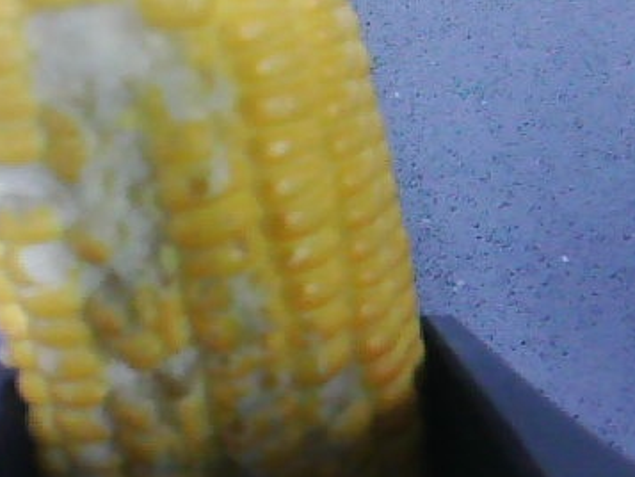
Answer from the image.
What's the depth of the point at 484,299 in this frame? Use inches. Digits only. 17.6
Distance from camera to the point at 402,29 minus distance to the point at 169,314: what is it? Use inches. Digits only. 16.9
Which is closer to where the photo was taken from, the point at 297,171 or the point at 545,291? point at 297,171
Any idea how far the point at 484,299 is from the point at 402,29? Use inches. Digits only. 6.9
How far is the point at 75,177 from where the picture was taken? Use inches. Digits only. 3.4
